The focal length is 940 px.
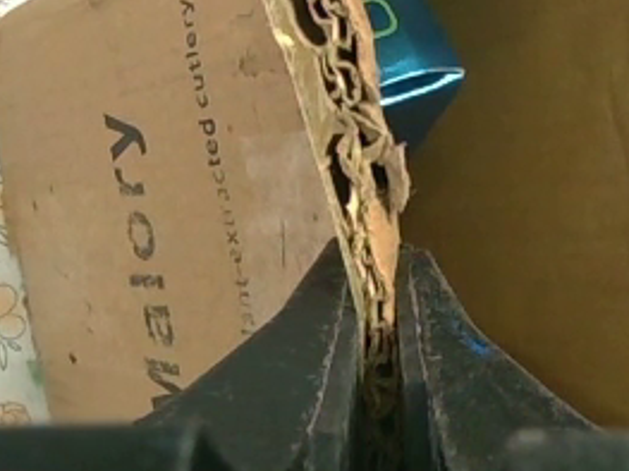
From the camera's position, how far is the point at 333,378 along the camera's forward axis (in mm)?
95

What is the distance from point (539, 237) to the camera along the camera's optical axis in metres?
0.27

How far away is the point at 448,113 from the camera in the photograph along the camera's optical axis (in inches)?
11.18

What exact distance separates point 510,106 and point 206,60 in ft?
0.35

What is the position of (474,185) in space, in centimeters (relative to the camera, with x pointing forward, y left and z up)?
(28.3, -4.9, 1.5)

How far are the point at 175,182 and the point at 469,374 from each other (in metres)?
0.13

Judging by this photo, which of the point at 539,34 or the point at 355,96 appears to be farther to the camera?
the point at 539,34

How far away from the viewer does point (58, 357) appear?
32.0cm

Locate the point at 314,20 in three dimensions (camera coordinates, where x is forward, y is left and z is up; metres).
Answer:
(0.120, 0.000, 0.028)

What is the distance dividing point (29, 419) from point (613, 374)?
0.20 m

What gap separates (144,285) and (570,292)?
0.12 meters

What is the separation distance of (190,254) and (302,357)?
0.397 feet

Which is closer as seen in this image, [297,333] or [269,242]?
[297,333]

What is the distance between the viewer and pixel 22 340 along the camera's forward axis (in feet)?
1.11

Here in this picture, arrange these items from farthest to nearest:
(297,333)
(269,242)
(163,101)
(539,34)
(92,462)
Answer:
(539,34) → (163,101) → (269,242) → (297,333) → (92,462)

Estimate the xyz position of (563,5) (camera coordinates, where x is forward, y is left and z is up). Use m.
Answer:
(0.238, -0.065, 0.060)

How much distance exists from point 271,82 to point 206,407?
3.66 inches

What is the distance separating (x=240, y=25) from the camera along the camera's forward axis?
6.88 inches

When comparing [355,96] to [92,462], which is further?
[355,96]

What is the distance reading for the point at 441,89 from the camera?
0.20 m

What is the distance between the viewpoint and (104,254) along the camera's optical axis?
0.863 feet

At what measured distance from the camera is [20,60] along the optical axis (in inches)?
11.27

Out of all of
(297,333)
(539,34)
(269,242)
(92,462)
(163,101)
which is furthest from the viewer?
(539,34)
